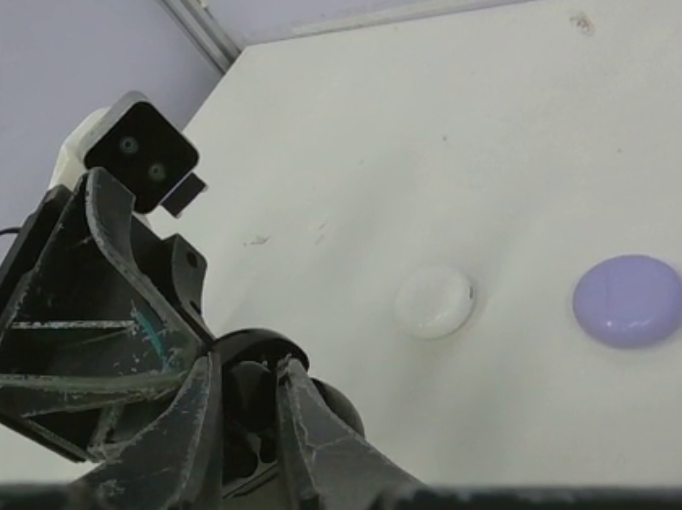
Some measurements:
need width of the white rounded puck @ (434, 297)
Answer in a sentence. The estimated width of the white rounded puck @ (434, 297) is 4.9 cm.
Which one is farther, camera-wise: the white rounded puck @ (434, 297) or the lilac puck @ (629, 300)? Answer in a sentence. From the camera's viewpoint, the farther of the white rounded puck @ (434, 297) and the lilac puck @ (629, 300) is the white rounded puck.
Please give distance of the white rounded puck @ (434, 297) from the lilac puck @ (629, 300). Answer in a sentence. In the real scene, the white rounded puck @ (434, 297) and the lilac puck @ (629, 300) are separated by 11.1 cm, point to point.
